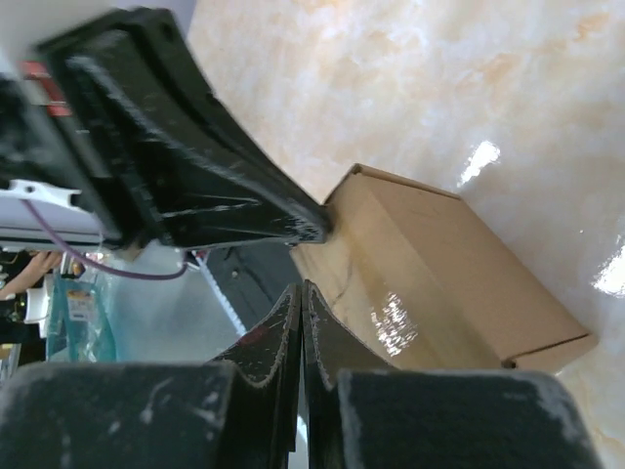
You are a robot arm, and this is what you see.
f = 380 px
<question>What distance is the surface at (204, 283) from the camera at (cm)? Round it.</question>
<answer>50</answer>
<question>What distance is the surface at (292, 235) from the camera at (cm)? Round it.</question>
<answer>19</answer>
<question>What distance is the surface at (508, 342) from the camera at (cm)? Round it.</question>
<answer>13</answer>
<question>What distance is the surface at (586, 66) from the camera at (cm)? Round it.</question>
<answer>20</answer>
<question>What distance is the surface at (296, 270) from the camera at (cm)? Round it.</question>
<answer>37</answer>
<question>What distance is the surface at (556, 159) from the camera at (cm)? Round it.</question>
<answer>21</answer>
